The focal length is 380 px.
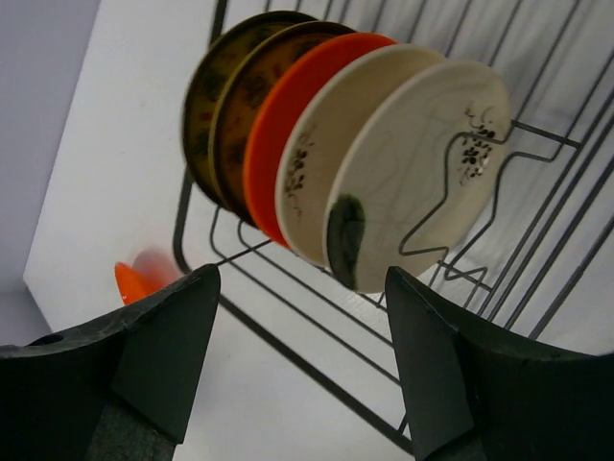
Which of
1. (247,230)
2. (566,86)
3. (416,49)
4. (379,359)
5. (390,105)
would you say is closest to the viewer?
(390,105)

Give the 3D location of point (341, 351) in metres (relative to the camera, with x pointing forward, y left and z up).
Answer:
(0.374, -0.025, -0.124)

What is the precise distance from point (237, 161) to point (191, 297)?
0.15 meters

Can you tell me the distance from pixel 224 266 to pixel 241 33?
11.03 inches

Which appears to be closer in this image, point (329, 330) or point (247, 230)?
point (329, 330)

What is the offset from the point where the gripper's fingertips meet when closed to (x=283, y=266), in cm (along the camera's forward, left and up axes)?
(24.9, 2.8, -2.2)

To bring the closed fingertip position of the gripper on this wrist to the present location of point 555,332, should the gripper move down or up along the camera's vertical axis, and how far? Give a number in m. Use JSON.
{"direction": "down", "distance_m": 0.056}

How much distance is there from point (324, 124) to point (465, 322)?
0.14m

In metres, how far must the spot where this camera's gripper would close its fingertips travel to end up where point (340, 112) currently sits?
0.10

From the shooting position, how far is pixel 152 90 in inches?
18.60

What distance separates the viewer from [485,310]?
29.0 cm

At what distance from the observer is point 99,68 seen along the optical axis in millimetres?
530

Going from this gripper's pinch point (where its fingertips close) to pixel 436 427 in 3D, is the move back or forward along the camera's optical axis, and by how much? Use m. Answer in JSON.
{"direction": "back", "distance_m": 0.063}

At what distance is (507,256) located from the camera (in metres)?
0.28

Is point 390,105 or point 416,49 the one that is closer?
point 390,105

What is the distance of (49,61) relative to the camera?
515mm

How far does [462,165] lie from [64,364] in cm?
23.8

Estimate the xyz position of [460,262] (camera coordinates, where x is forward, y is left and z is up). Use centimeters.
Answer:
(29.5, -11.4, -2.7)

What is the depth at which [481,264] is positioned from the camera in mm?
288

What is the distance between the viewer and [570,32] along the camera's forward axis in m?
0.23

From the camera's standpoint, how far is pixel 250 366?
45.1 cm

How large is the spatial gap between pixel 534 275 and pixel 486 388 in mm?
245

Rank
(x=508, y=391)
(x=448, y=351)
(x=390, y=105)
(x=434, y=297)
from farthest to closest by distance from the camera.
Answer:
(x=390, y=105) → (x=434, y=297) → (x=448, y=351) → (x=508, y=391)

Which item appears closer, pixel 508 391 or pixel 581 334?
pixel 508 391

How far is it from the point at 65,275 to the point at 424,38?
72.8cm

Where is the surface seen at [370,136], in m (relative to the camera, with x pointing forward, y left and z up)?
(0.186, -0.027, 0.045)

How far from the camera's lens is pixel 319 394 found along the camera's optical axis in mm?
395
